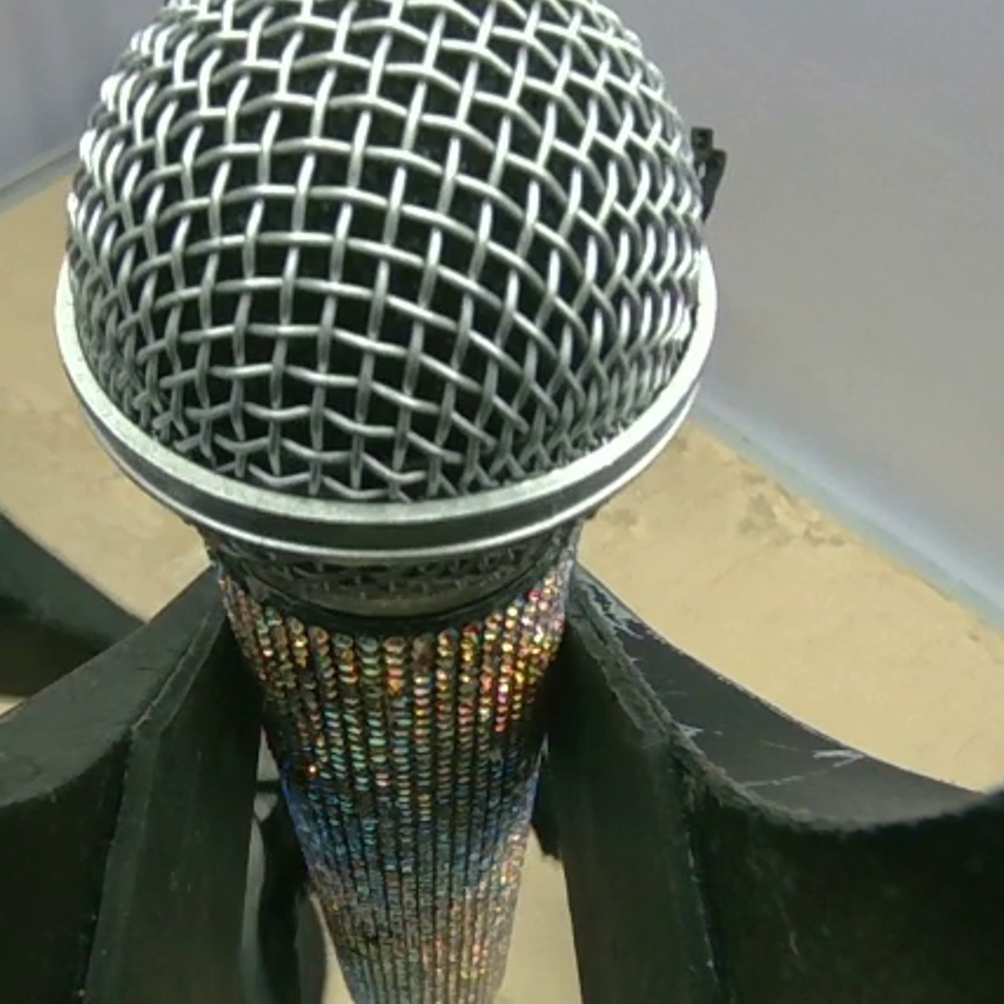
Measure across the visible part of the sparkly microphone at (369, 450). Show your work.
Actual span ≈ 4.3 cm
Edges: (61, 349), (581, 520)
Apparent span = √((581 - 61)² + (520 - 349)²) = 547 px
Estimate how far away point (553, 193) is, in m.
0.070
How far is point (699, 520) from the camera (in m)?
0.653
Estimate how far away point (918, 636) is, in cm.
64.0
